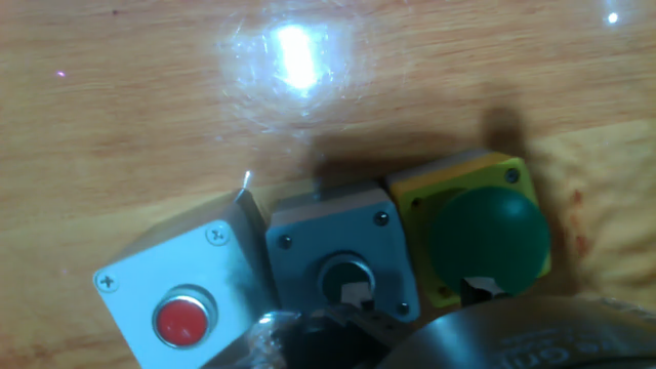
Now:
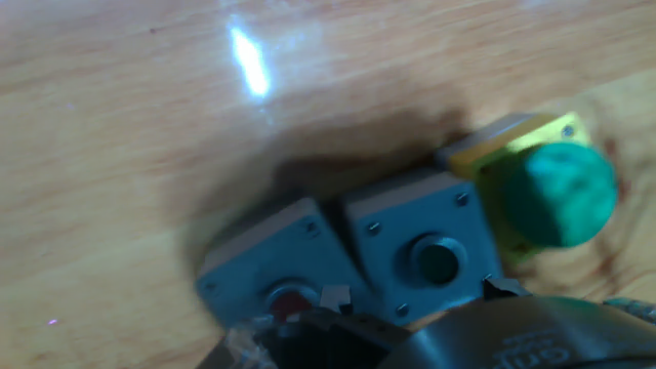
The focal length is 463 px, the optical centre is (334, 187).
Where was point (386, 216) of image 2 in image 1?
[305, 233]
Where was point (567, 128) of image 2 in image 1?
[513, 173]
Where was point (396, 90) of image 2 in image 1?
[355, 107]
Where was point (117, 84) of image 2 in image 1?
[72, 60]
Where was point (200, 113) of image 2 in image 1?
[151, 101]
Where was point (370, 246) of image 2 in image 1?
[280, 260]
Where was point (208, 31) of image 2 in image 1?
[170, 20]
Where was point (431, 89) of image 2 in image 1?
[391, 111]
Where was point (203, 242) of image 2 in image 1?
[136, 231]
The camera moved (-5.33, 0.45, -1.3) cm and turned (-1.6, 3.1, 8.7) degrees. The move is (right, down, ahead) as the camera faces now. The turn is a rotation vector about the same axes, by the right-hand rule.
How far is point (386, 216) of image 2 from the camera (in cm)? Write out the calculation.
Match in image 1: (305, 233)
Lens distortion: small
With the camera's turn undone = (305, 233) rotated by (1.6, -3.1, -8.7) degrees = (286, 226)
Parallax in x = 286 - 386 = -100 px
Pixels from centre = 286 - 334 = -48 px
Depth = (focal length * move right - pixels from centre * move ahead) / parallax = (463 * (-5.33) - (-48) * (-1.3)) / (-100) = (-2467.79 - 62.4) / (-100) = -2530.19 / (-100) = 25.3 cm
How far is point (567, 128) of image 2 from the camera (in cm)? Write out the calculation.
Match in image 1: (513, 173)
Lens distortion: small
With the camera's turn undone = (513, 173) rotated by (1.6, -3.1, -8.7) degrees = (480, 136)
Parallax in x = 480 - 567 = -87 px
Pixels from centre = 480 - 334 = 146 px
Depth = (focal length * move right - pixels from centre * move ahead) / parallax = (463 * (-5.33) - 146 * (-1.3)) / (-87) = (-2467.79 - (-189.8)) / (-87) = -2277.99 / (-87) = 26.2 cm
